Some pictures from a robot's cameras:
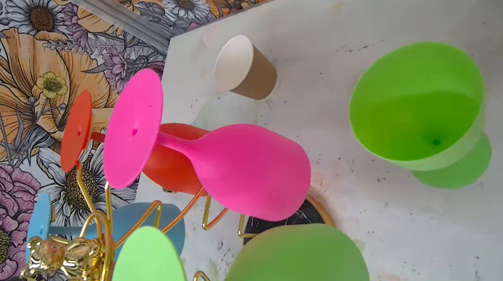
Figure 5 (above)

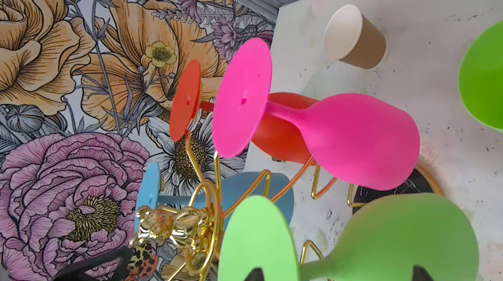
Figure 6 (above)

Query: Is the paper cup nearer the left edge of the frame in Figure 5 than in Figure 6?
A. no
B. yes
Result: B
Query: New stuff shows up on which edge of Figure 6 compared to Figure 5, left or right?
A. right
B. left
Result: B
